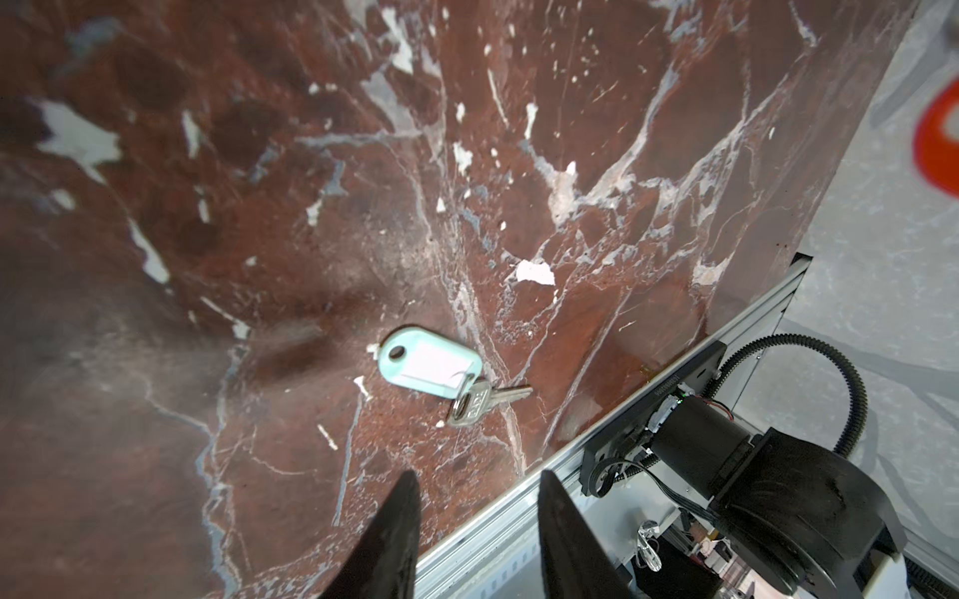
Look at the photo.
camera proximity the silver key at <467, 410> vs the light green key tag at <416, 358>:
The light green key tag
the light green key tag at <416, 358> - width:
0.9 inches
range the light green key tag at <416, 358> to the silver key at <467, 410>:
1.8 inches
